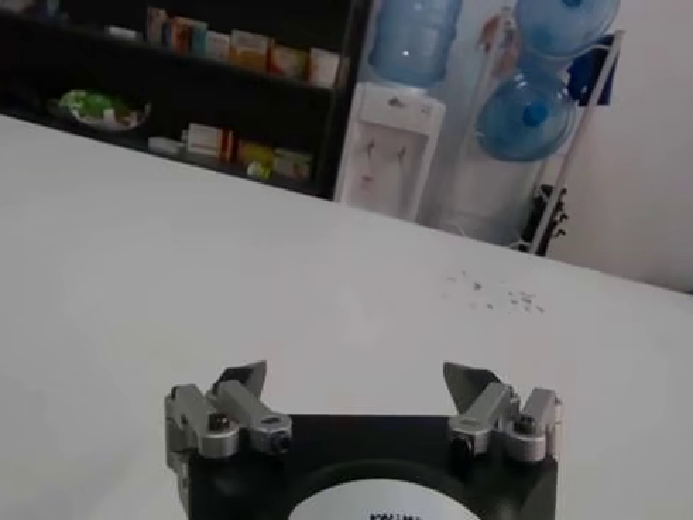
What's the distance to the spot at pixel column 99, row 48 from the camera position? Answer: 1883 millimetres
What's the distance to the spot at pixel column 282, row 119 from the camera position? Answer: 1872 millimetres
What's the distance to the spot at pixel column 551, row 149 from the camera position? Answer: 1415 millimetres
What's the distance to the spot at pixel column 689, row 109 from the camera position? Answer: 1648 millimetres
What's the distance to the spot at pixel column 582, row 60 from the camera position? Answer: 1402 millimetres
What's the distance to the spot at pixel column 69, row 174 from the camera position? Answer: 569 millimetres
